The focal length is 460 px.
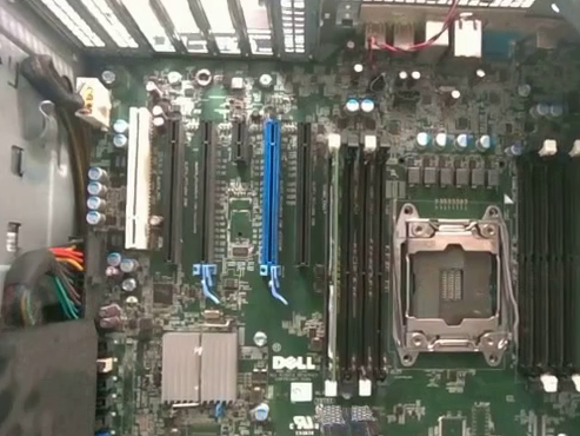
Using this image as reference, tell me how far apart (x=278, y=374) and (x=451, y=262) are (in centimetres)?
13.1

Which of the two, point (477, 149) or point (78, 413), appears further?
point (477, 149)

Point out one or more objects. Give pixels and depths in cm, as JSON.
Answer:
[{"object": "green motherboard", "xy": [301, 350], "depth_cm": 28.9}, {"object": "square silver heatsink", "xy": [200, 367], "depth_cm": 28.1}, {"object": "ram", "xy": [332, 256], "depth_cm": 28.4}, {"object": "processor socket", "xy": [452, 279], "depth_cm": 28.9}]

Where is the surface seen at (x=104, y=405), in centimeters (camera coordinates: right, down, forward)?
(-11.4, 11.5, 28.3)

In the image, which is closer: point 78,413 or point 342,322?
point 78,413

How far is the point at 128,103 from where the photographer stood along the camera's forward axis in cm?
31.0

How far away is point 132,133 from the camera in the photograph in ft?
0.958

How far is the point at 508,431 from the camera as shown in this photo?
28.0 centimetres

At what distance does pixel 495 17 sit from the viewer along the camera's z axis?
0.280m

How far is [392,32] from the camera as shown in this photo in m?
0.297

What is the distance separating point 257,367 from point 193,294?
61mm

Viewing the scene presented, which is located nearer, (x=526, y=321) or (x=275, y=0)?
(x=275, y=0)

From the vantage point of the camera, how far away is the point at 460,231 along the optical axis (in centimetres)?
28.9

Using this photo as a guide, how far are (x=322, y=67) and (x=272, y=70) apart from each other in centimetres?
3.3

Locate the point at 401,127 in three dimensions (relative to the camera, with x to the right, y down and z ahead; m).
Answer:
(0.073, -0.059, 0.303)

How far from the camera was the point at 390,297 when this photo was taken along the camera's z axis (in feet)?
0.949

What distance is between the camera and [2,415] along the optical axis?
0.187 metres

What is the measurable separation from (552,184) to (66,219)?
0.309m
